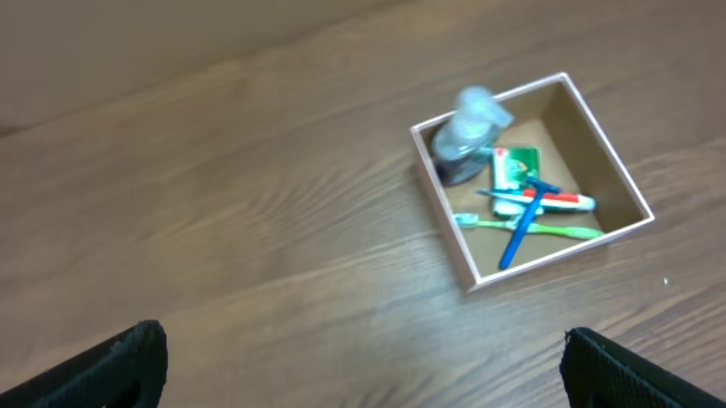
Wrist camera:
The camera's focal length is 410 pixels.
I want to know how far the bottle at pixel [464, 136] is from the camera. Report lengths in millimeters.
It's about 420 millimeters away.
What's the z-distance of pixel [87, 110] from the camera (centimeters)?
About 67.2 centimeters.
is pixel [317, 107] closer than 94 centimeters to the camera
yes
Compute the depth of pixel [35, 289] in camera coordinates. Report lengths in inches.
That's 23.0 inches.
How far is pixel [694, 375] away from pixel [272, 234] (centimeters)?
Estimated: 52.0 centimeters.
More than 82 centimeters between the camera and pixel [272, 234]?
no
